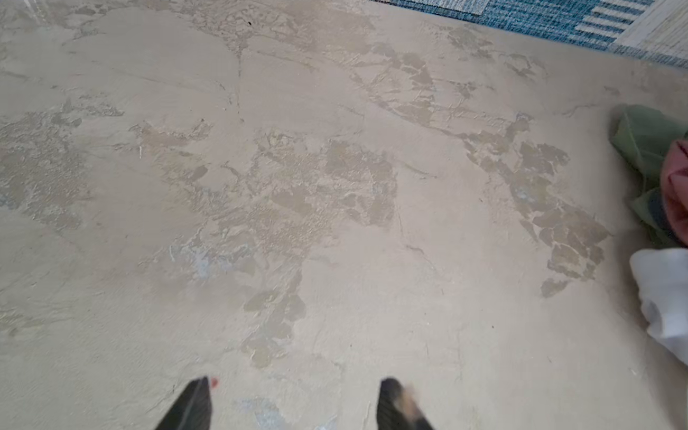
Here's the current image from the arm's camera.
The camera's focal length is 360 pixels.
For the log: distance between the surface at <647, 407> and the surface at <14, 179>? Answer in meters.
0.553 metres
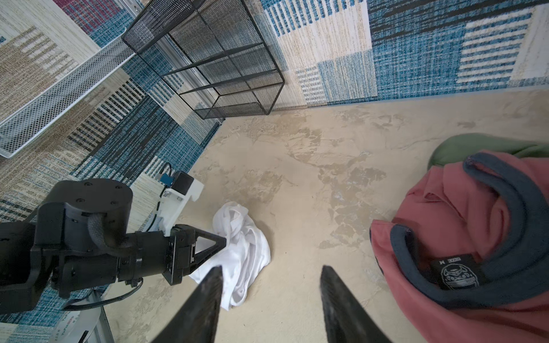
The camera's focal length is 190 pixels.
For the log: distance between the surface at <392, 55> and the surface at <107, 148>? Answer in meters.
0.808 metres
